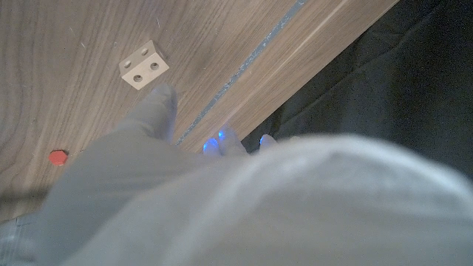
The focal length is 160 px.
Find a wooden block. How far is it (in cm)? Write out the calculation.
Location: (143, 66)
Endpoints: (125, 79), (158, 55)
Span in pixels = sqrt((158 - 125)**2 + (79 - 55)**2) = 41 px
True span ~ 5.9 cm
Depth = focal length * true span / span in pixels = 160 * 5.9 / 41 = 23.0 cm
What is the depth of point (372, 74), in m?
0.449
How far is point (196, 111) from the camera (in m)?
0.401
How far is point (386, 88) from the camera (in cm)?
42.7
